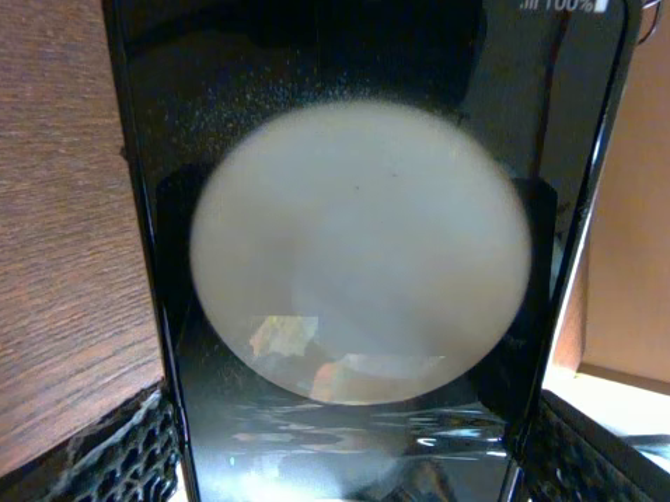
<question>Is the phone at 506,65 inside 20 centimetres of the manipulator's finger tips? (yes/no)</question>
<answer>Yes.</answer>
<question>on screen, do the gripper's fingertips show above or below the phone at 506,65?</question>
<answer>Below.</answer>
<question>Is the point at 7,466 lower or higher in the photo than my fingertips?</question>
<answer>Lower.</answer>
